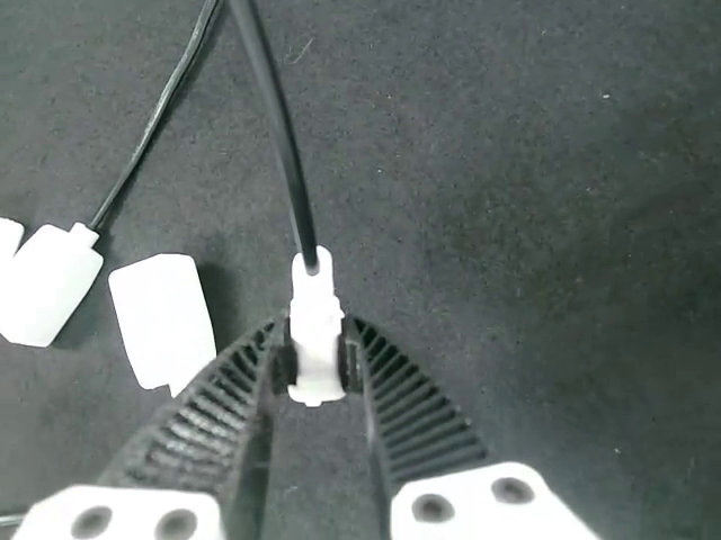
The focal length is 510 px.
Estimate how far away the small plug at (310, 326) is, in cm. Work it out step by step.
True size: about 1.3 cm
Edge pixels: (290, 326), (341, 326)
Size in the image = 341 - 290 = 51 px
Depth = focal length * true size / size in the image = 510 * 1.3 / 51 = 13.0 cm
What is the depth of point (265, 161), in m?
0.217
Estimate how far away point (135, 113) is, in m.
0.245
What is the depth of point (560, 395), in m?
0.166
